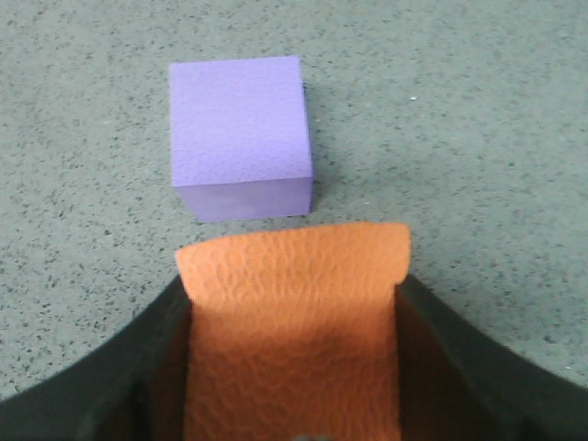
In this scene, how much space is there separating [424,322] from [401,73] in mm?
216

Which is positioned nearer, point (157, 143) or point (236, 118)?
point (236, 118)

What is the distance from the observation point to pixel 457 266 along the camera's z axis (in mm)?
239

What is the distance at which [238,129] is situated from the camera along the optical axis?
0.20 m

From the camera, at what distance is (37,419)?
6.2cm

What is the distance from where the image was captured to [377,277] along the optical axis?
0.11 meters

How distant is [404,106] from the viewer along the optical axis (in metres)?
0.27

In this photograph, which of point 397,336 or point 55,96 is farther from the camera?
point 55,96

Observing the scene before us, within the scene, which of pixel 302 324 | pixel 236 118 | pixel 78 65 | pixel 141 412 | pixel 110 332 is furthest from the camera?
pixel 78 65

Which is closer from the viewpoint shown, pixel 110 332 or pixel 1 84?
pixel 110 332

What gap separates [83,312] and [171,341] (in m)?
0.17

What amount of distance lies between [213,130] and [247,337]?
119 mm

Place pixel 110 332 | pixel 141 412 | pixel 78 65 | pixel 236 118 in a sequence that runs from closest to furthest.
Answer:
pixel 141 412, pixel 236 118, pixel 110 332, pixel 78 65

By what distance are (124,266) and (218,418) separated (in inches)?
6.36

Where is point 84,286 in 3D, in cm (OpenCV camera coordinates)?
(-11.0, 4.5, 23.6)

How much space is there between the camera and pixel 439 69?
27.7 cm

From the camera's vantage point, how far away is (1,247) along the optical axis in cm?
24.3

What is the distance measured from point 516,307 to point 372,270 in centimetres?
16.2

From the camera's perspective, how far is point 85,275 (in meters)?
0.24

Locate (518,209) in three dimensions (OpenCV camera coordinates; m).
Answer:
(0.123, 0.005, 0.249)

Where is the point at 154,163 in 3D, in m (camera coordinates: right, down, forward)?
(-0.080, -0.021, 0.258)

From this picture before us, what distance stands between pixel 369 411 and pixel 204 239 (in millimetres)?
160

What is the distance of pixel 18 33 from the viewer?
11.22 inches
